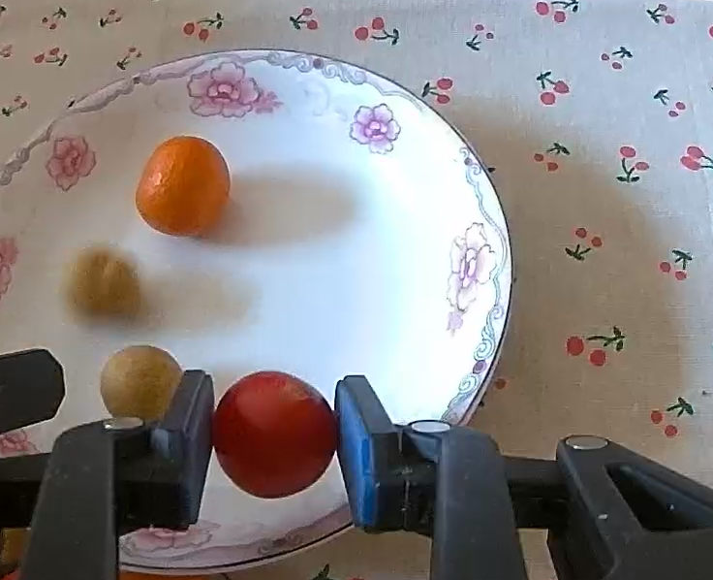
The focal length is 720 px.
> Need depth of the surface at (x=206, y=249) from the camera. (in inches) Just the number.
9.6
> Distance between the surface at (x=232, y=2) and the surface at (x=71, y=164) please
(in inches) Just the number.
4.5
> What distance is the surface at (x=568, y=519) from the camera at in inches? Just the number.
3.5
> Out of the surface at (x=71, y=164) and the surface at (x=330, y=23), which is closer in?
surface at (x=71, y=164)
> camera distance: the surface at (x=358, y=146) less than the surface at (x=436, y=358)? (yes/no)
no
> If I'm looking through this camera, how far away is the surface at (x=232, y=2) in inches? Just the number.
12.2
